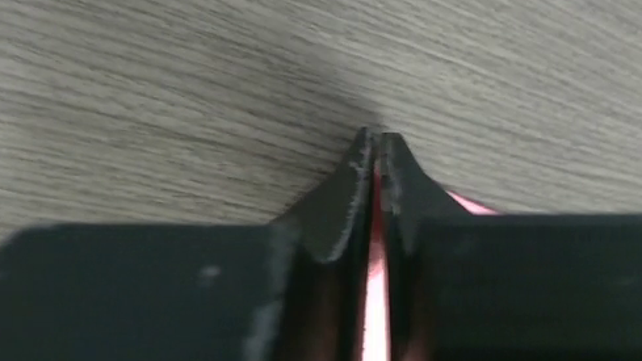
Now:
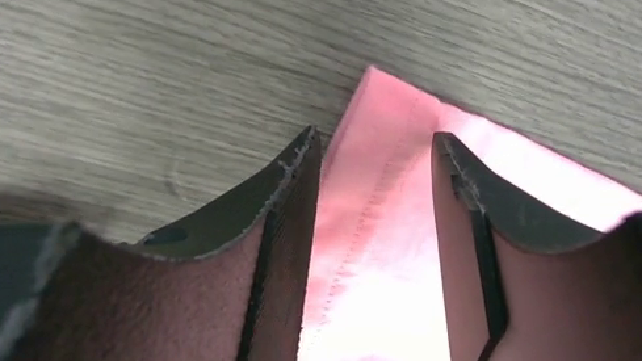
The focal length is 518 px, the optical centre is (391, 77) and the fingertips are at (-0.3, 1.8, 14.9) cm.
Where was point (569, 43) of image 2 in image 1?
[492, 97]
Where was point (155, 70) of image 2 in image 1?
[41, 150]
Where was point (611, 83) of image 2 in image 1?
[531, 133]
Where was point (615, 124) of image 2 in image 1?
[535, 172]
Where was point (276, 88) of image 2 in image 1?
[187, 161]
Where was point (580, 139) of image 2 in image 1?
[504, 190]
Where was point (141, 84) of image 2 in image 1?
[22, 167]
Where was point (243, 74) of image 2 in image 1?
[149, 147]
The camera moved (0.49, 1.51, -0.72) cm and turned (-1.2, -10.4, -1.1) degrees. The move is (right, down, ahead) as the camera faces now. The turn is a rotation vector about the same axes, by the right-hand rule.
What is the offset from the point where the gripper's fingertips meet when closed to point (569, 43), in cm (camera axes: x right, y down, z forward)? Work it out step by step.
In image 1: (492, 97)
Lens distortion: small
Without the rotation = (492, 97) rotated by (1.2, 10.4, 1.1) degrees = (594, 90)
Parallax in y = 90 - 43 = 47 px
Pixels from centre = 90 - 77 = 13 px
Depth = (focal length * move down - pixels from centre * move ahead) / parallax = (518 * 1.51 - 13 * (-0.72)) / 47 = (782.18 - (-9.36)) / 47 = 791.54 / 47 = 16.8 cm
Right of the camera = (x - centre x) * depth / focal length = (569 - 391) * 16.8 / 518 = 5.8 cm
Down from the camera = (y - centre y) * depth / focal length = (43 - 77) * 16.8 / 518 = -1.1 cm
From the fingertips = (right, down, depth) - fingertips = (5.8, -1.1, 16.8) - (-0.3, 1.8, 14.9) = (6.1, -2.9, 1.9) cm
Between the fingers? no
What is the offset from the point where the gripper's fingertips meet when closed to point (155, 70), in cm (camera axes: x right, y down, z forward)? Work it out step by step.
In image 1: (41, 150)
Lens distortion: small
Without the rotation = (41, 150) rotated by (1.2, 10.4, 1.1) degrees = (164, 127)
Parallax in y = 127 - 70 = 57 px
Pixels from centre = 127 - 77 = 50 px
Depth = (focal length * move down - pixels from centre * move ahead) / parallax = (518 * 1.51 - 50 * (-0.72)) / 57 = (782.18 - (-36)) / 57 = 818.18 / 57 = 14.4 cm
Right of the camera = (x - centre x) * depth / focal length = (155 - 391) * 14.4 / 518 = -6.6 cm
Down from the camera = (y - centre y) * depth / focal length = (70 - 77) * 14.4 / 518 = -0.2 cm
From the fingertips = (right, down, depth) - fingertips = (-6.6, -0.2, 14.4) - (-0.3, 1.8, 14.9) = (-6.3, -2.0, -0.5) cm
Between the fingers? no
